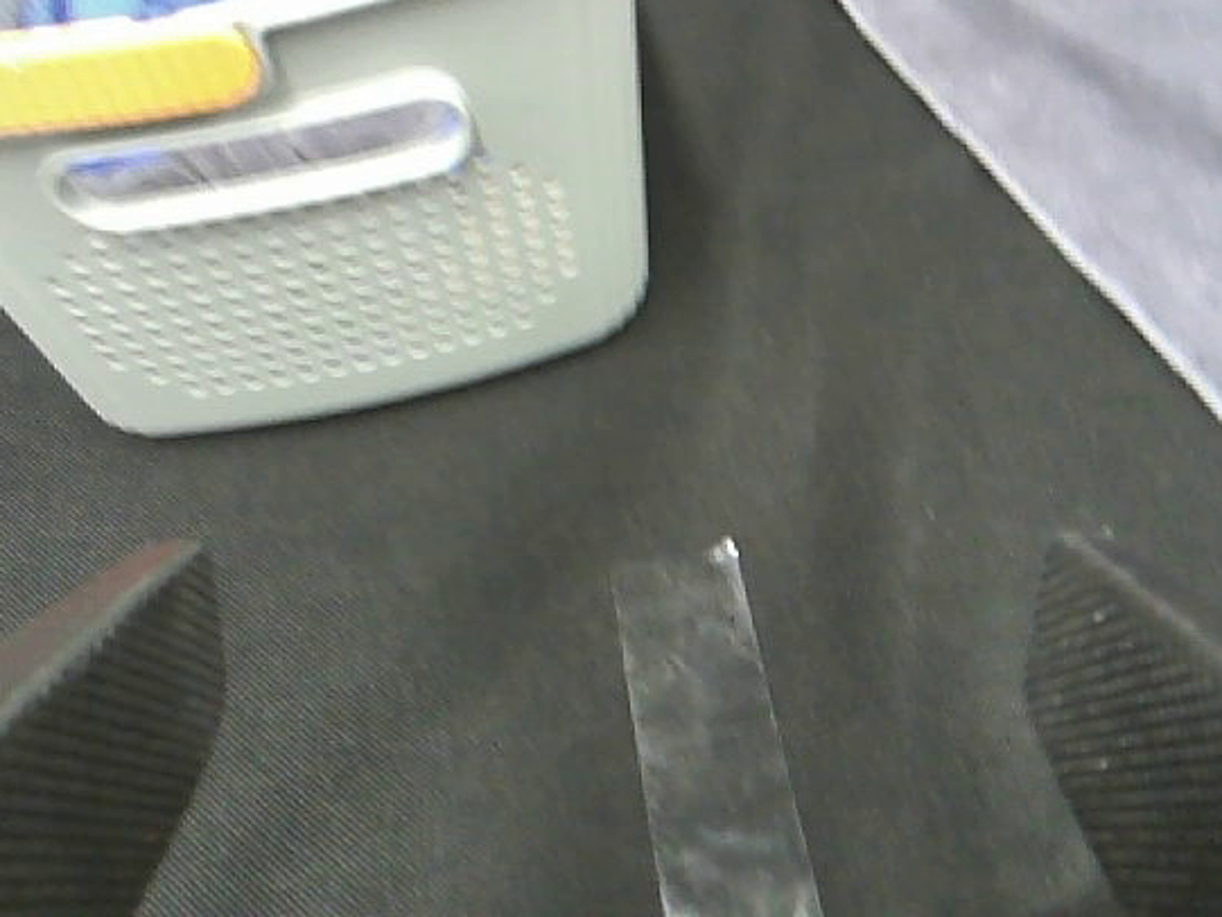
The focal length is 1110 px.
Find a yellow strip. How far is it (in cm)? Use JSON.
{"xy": [116, 71], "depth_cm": 28.5}
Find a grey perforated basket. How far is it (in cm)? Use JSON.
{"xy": [416, 217], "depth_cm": 36.2}
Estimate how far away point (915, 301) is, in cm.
45.6
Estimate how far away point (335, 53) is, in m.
0.301
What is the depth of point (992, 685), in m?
0.357
